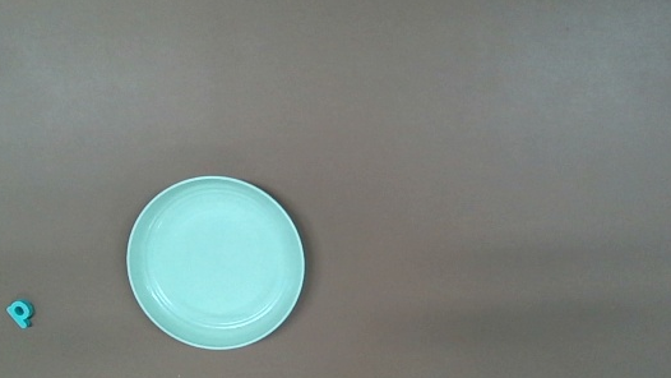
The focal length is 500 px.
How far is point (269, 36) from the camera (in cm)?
52.3
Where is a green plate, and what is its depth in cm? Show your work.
Pixel: (214, 262)
Edge pixels: (126, 263), (305, 263)
Size in pixels = 305 - 126 = 179 px
Physical size ≈ 20.0 cm
Distance from the camera = focal length · physical size / size in pixels = 500 · 20.0 / 179 = 55.9 cm
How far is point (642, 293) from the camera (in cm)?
56.3
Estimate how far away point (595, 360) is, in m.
0.580
